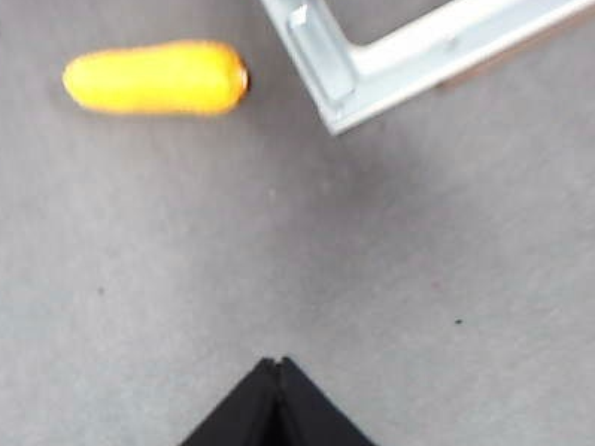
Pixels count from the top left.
**Any idea how wide the yellow-orange ridged vegetable at (155, 79) is, in mm? A rough figure will do.**
Around 46mm.

**Between the oven door at (489, 18) and the grey table at (9, 303), which is nearer the lens?**
The oven door.

**What's the camera depth reading for the yellow-orange ridged vegetable at (155, 79), in mm? A rough figure will do.**
Around 454mm.

